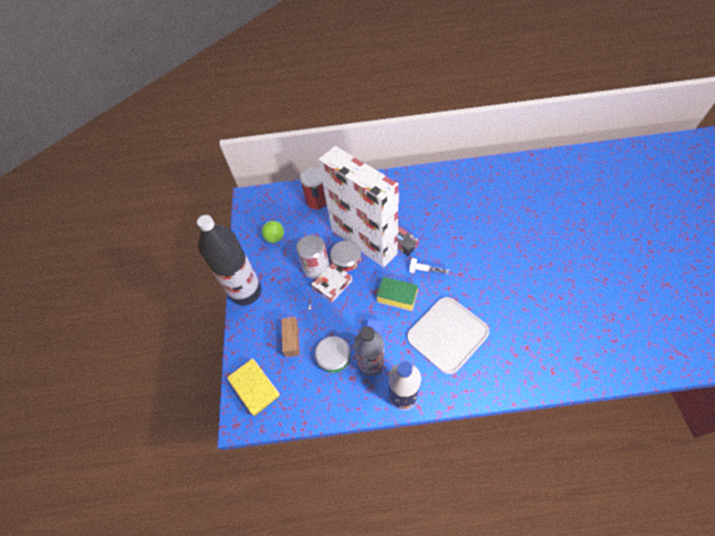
Report the depth value at the can near (313, 188).
[a] 247.1cm
[b] 124.1cm
b
Report the depth value at the sponge near (254, 388).
[a] 101.9cm
[b] 41.8cm
[c] 65.2cm
[d] 159.0cm
a
Report the depth value at the surface at (234, 288).
[a] 49.7cm
[b] 108.6cm
[c] 33.6cm
[d] 73.5cm
b
Report the depth value at the surface at (270, 289).
[a] 55.0cm
[b] 118.6cm
b
Report the depth value at the surface at (152, 299).
[a] 218.5cm
[b] 136.0cm
a
